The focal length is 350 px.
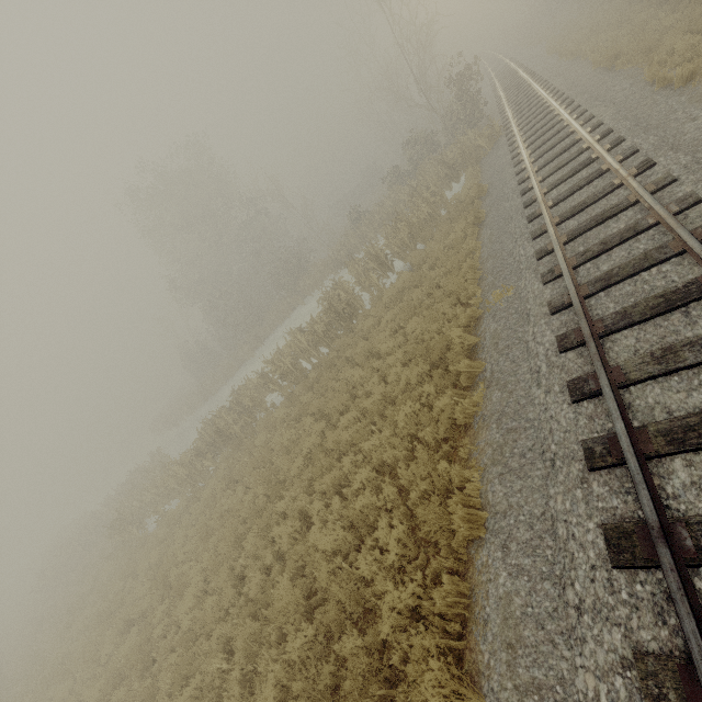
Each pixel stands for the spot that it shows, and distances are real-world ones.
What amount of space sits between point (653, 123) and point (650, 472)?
9.06 m

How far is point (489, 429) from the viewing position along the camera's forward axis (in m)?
5.87

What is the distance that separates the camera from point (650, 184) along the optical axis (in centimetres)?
657

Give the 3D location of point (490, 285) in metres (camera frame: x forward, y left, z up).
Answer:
(9.00, -3.59, 1.67)

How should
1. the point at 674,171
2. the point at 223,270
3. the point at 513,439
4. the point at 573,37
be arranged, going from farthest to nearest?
the point at 223,270, the point at 573,37, the point at 674,171, the point at 513,439

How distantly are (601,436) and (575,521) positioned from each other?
41.9 inches

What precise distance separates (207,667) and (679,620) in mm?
8209

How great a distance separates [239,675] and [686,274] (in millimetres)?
10006

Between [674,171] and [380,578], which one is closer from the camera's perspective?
[380,578]

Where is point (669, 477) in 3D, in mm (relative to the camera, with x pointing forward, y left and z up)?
(3514, -3190, -1268)

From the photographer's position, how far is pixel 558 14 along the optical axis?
3098 cm

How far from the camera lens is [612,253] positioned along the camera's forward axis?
6.20 meters

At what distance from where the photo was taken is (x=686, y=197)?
5.72 metres

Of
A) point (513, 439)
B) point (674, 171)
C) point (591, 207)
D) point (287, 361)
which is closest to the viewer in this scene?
point (513, 439)

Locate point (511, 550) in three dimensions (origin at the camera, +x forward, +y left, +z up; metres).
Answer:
(4.30, -1.97, -2.44)

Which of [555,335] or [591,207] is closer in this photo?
[555,335]

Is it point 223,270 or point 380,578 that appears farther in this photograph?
point 223,270

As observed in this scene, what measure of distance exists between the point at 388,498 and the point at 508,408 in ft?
9.14

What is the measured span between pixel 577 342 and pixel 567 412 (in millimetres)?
1254

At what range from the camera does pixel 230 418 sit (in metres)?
17.2

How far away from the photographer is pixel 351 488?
26.1 feet
